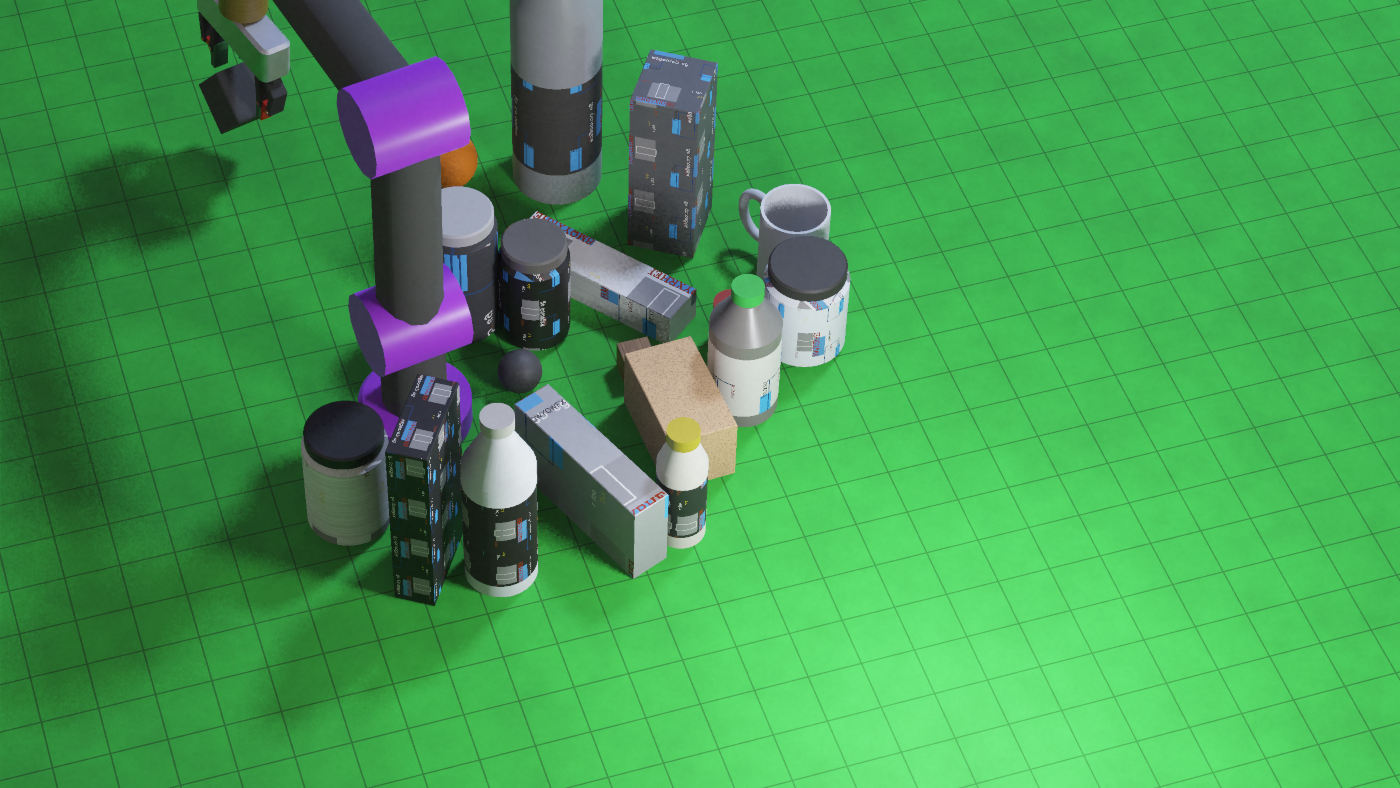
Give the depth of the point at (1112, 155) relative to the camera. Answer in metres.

3.33m

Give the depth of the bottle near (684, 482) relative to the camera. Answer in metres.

2.91m

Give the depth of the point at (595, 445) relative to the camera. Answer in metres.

2.94m

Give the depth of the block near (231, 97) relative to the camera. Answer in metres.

3.19m

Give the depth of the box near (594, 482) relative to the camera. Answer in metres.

2.92m

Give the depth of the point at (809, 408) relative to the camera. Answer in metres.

3.10m

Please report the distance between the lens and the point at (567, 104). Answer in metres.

3.16m

